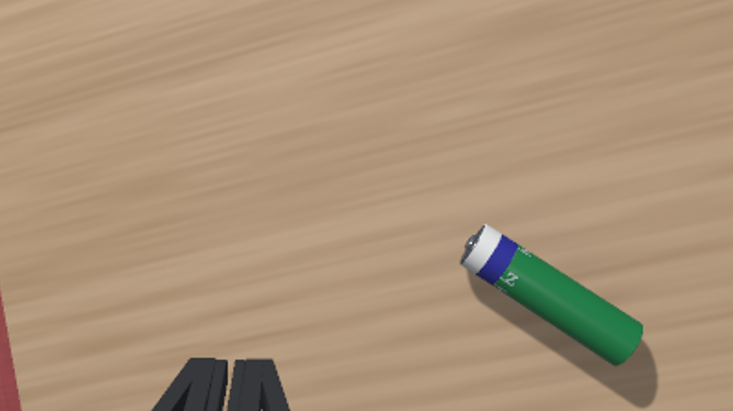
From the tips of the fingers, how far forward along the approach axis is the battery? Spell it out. eight centimetres
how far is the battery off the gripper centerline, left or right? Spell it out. right: eight centimetres
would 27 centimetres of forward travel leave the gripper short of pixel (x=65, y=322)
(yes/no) no
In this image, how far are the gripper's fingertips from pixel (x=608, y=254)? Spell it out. fourteen centimetres
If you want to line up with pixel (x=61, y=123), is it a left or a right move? left
